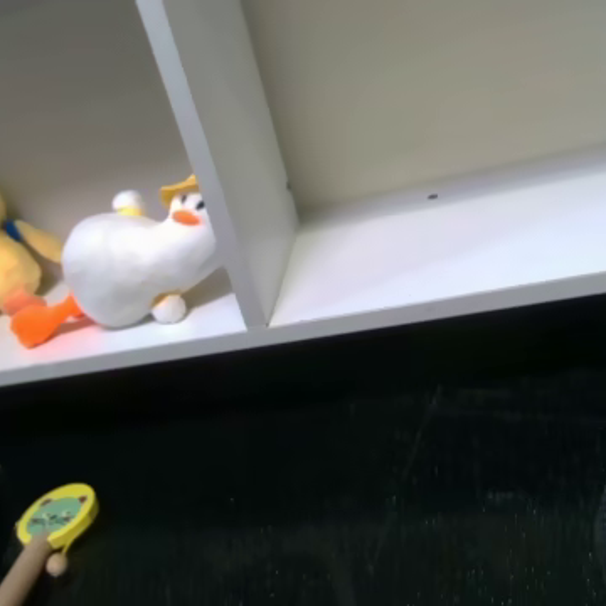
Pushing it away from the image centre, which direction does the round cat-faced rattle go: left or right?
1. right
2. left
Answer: 2
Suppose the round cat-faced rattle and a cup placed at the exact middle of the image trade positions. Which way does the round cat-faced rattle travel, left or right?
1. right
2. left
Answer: 1
